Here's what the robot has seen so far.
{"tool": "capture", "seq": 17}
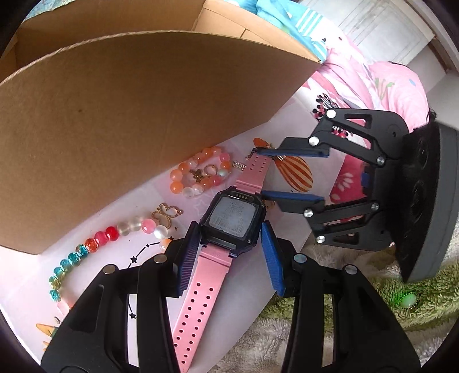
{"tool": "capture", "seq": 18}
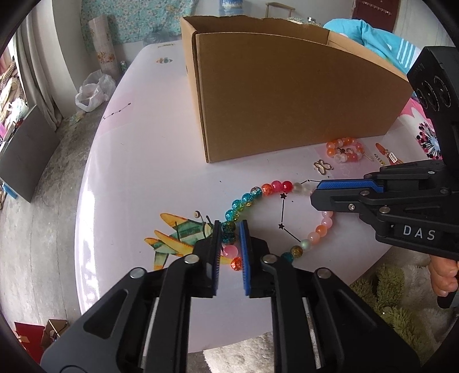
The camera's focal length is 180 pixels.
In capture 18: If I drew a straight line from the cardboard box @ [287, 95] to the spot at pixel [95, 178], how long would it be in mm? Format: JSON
{"answer_mm": 200}
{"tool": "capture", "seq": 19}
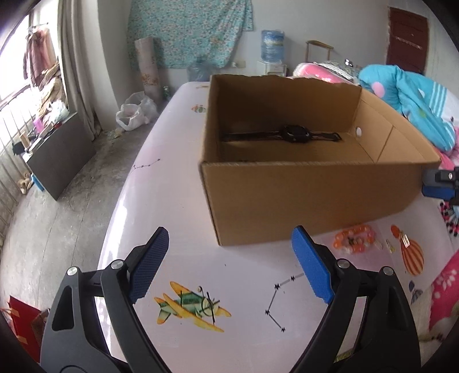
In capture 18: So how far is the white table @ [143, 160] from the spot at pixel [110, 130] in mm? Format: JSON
{"answer_mm": 92}
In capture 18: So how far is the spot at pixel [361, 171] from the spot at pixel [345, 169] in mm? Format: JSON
{"answer_mm": 27}
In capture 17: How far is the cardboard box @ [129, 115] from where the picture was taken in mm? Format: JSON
{"answer_mm": 66}
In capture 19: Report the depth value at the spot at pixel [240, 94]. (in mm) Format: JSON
{"answer_mm": 259}
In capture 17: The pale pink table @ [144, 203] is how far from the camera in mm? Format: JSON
{"answer_mm": 133}
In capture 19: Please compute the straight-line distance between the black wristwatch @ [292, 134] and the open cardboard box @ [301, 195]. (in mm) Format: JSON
{"answer_mm": 199}
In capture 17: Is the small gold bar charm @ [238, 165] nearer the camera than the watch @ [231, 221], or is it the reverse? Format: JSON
{"answer": "watch"}
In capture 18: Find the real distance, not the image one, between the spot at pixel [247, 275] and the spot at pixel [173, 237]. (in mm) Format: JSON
{"answer_mm": 75}
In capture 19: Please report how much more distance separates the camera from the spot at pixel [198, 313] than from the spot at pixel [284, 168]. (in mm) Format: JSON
{"answer_mm": 28}
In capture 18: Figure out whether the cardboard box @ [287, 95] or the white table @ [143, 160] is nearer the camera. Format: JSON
{"answer": "cardboard box"}
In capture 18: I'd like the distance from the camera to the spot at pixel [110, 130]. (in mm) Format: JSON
{"answer_mm": 188}
